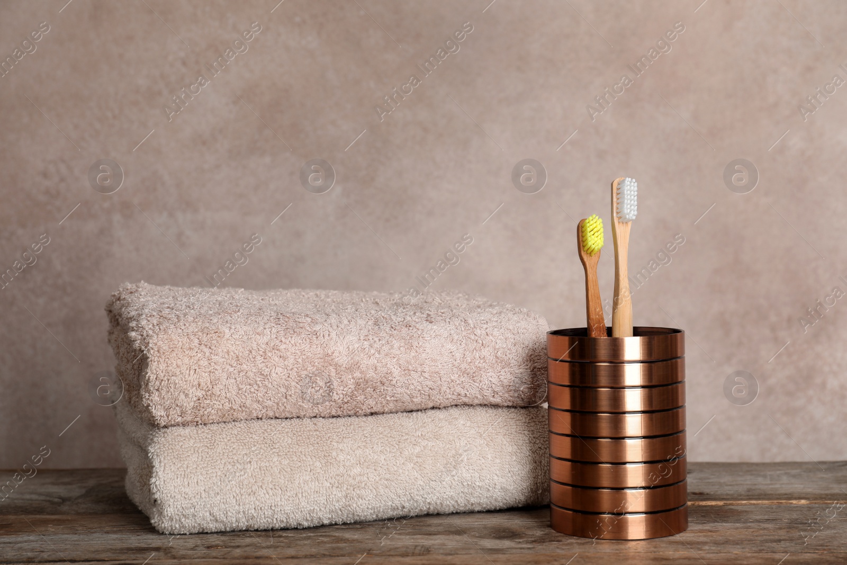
sensor-to-toothbrush holder distance (mm): 731
the folded towel at (320, 354) camera depth (mm): 747
the stack of towels len (mm): 306
the folded towel at (320, 354) size along longest axis (mm): 309
the toothbrush holder span across (mm): 93
the stack of towels depth value (mm): 757
